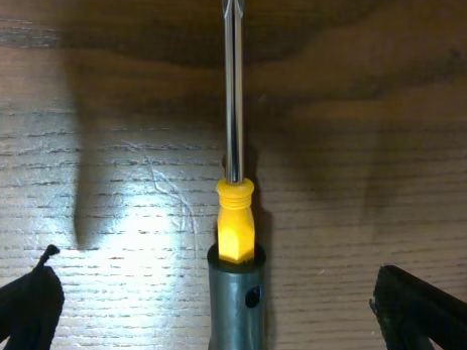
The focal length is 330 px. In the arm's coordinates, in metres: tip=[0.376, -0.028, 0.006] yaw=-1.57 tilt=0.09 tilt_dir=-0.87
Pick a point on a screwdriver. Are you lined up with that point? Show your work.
Screwdriver: pixel (236, 257)
Spot straight below the gripper: (213, 289)
Error right in the picture ≈ 0.007 m
Error up in the picture ≈ 0.011 m
Picture right, in the arm's axes = (cos(yaw), sin(yaw)) = (cos(-1.57), sin(-1.57)) = (0.001, -1.000)
Picture up, in the arm's axes = (-sin(yaw), cos(yaw)) = (1.000, 0.001)
Move = error right × picture right + error up × picture up = 0.007 × (0.001, -1.000) + 0.011 × (1.000, 0.001) = (0.011, -0.007) m
Goal = tip + move = (0.376, -0.028) + (0.011, -0.007) = (0.387, -0.035) m
Distance to move = √(0.011² + (-0.007)²) = 0.013 m
Lined up (within 0.02 m)? 0.013 < 0.02, so yes
